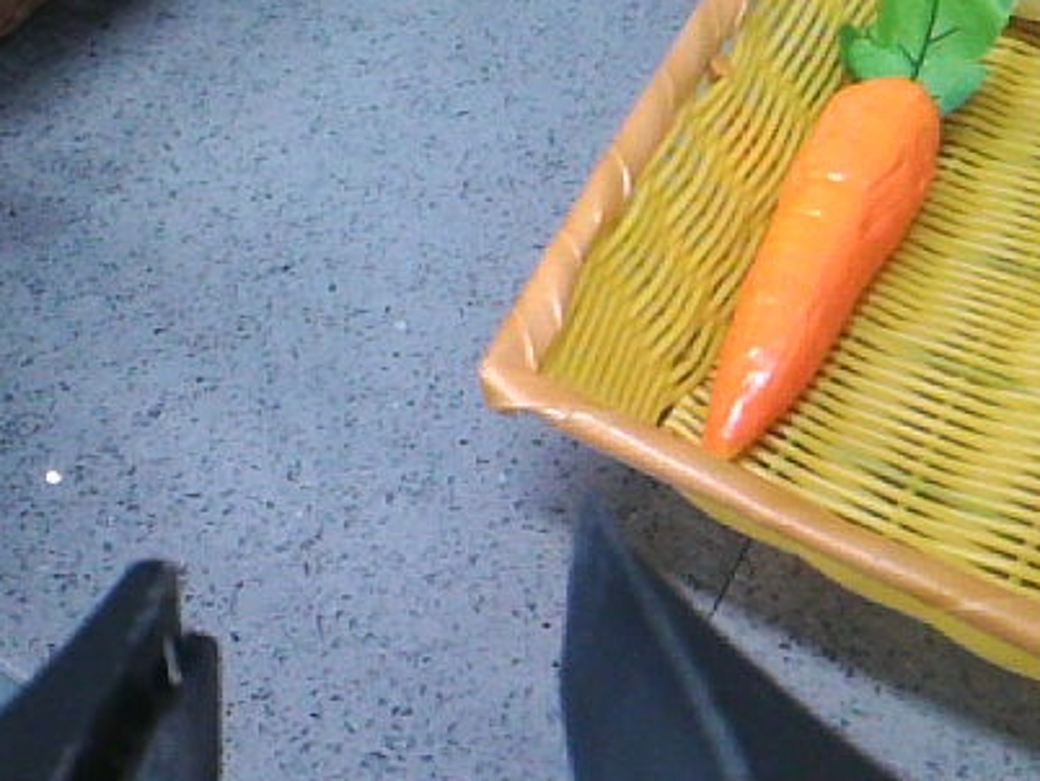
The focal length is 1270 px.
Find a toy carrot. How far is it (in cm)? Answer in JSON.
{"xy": [857, 182], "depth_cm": 37.0}
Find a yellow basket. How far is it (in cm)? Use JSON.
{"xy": [981, 466], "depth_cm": 34.5}
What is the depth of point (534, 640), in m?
0.33
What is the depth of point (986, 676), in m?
0.32
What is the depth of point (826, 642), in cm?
32.4
